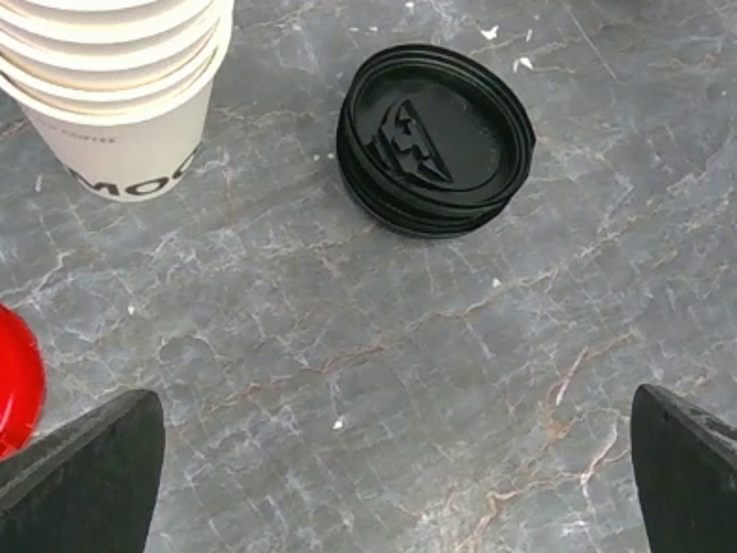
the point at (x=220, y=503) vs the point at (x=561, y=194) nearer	the point at (x=220, y=503)
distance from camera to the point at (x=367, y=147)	372mm
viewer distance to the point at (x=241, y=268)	386mm
